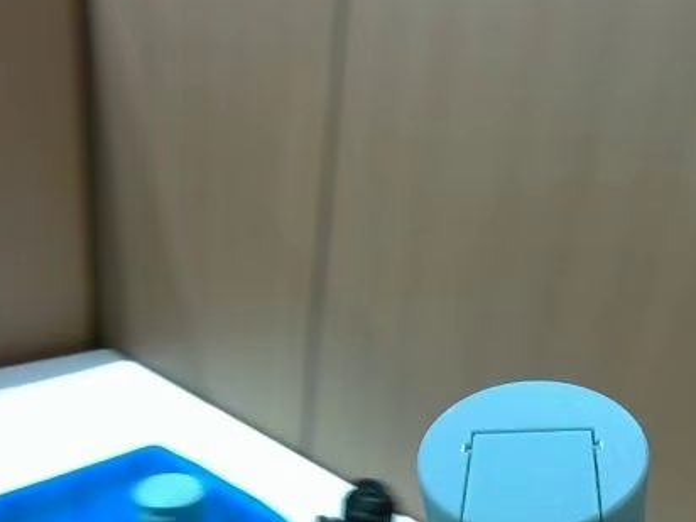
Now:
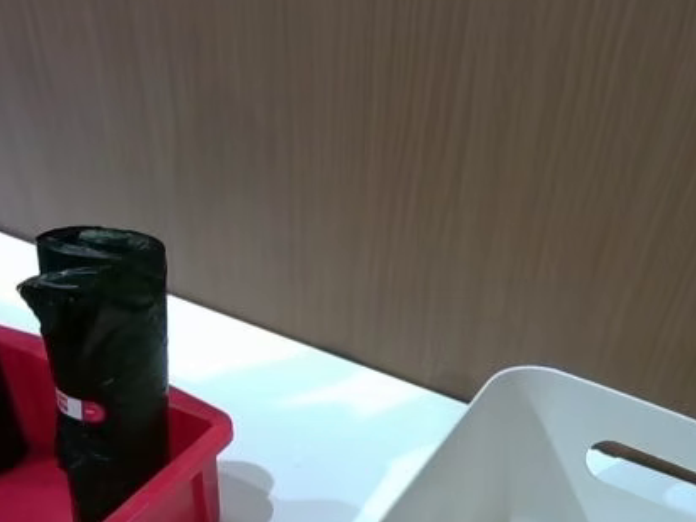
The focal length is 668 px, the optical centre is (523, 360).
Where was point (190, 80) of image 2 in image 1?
hidden
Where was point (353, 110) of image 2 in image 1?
[651, 434]
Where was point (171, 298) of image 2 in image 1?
out of view
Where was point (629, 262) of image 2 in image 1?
out of view
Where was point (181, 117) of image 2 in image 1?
hidden
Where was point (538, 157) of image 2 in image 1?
out of view
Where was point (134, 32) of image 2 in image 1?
[487, 359]
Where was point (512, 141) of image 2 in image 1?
out of view
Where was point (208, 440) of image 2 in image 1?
out of view
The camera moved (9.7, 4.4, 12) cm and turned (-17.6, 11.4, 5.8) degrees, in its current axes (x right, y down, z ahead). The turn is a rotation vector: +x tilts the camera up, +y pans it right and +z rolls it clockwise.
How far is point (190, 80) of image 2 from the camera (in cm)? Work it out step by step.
In image 1: hidden, so can't triangulate
Depth ≈ 43.3 cm
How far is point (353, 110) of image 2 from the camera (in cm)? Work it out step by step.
In image 1: (651, 434)
Lens distortion: small
Corrected for the turn = (651, 434) rotated by (17.6, -11.4, -5.8) degrees = (513, 220)
Parallax in x = 513 - 353 = 160 px
Pixels from centre = 513 - 523 = -10 px
Depth = (focal length · move right - pixels from centre · move ahead) / parallax = (668 · 9.7 - (-10) · 12) / 160 = (6479.6 - (-120)) / 160 = 6599.6 / 160 = 41.2 cm
